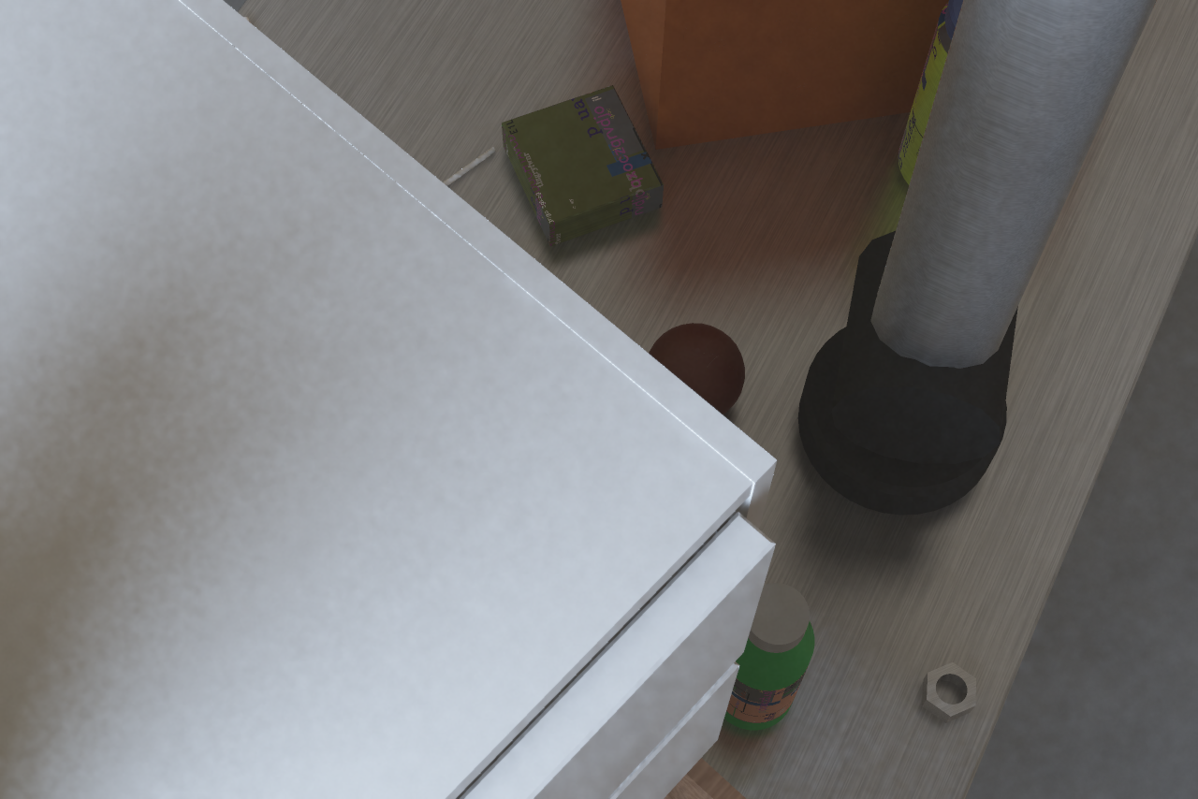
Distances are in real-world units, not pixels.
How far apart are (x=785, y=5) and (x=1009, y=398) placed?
259mm

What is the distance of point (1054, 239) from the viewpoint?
1022 mm

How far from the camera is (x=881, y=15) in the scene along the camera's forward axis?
0.96m

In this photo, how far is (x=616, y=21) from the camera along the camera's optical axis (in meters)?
1.09

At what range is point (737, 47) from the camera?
967mm

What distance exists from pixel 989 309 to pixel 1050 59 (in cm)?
18.9

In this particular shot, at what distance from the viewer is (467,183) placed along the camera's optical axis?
1.03 m

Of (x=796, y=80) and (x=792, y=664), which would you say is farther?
(x=796, y=80)

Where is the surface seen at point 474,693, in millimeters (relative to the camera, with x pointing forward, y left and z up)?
(373, 27, -65)

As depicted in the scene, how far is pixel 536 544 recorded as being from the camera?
0.39 meters

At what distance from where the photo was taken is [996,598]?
0.92 meters

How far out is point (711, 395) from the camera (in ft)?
3.03

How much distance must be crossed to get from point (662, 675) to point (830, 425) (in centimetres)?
54.4

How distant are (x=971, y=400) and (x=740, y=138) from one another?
29.5 cm

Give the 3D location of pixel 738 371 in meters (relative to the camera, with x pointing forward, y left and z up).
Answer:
(0.933, -0.078, 0.015)

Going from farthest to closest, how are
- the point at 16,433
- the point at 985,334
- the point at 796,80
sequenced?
1. the point at 796,80
2. the point at 985,334
3. the point at 16,433

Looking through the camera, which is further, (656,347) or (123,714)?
(656,347)
